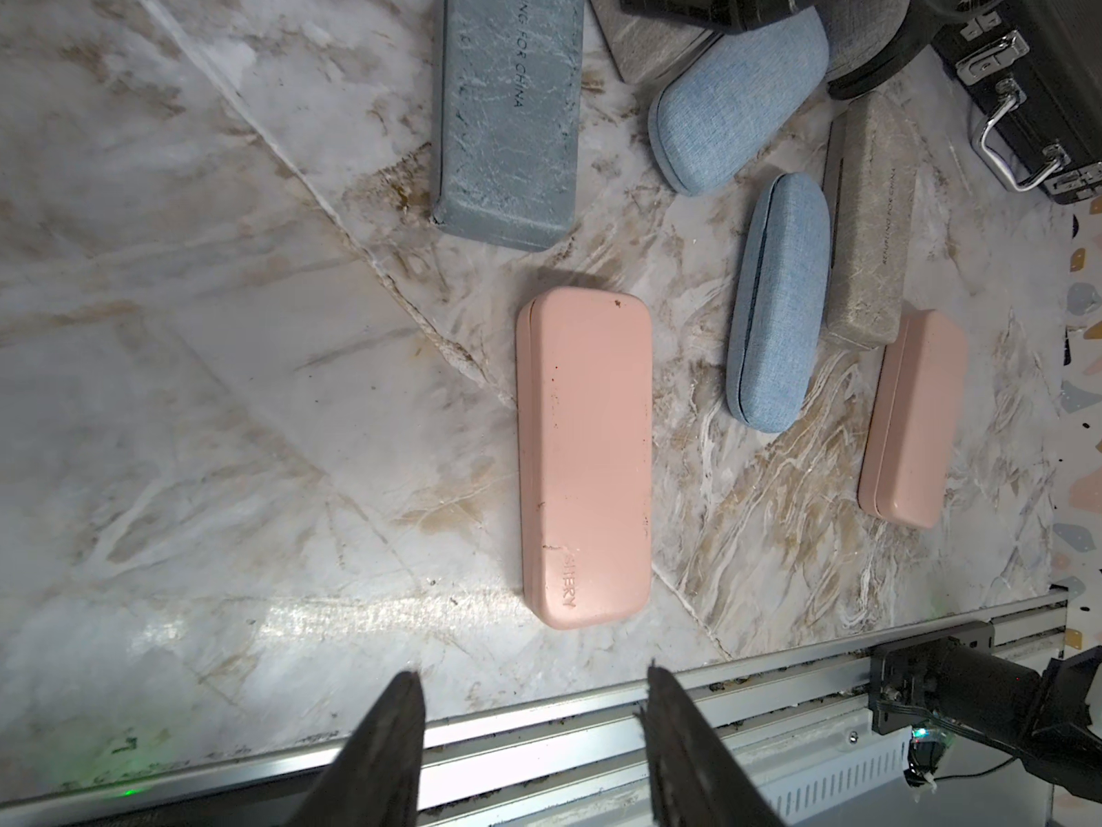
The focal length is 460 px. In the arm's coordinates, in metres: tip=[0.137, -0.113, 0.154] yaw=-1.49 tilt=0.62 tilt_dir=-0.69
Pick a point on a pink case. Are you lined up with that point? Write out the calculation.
Pink case: at (583, 459)
Spot straight below the gripper: (403, 528)
Gap right in the image ≈ 0.082 m
Gap up in the image ≈ 0.030 m
Image right, in the arm's axes = (cos(yaw), sin(yaw)) = (cos(-1.49), sin(-1.49)) = (0.081, -0.997)
Image up, in the arm's axes = (-sin(yaw), cos(yaw)) = (0.997, 0.081)
Move = gap right * image right + gap up * image up = 0.082 * (0.081, -0.997) + 0.030 * (0.997, 0.081) = (0.037, -0.079) m
Target = tip + move = (0.137, -0.113) + (0.037, -0.079) = (0.174, -0.192) m
Length of the move = sqrt(0.037^2 + (-0.079)^2) = 0.087 m
Lined up (within 0.02 m)? 0.087 >= 0.02, so no
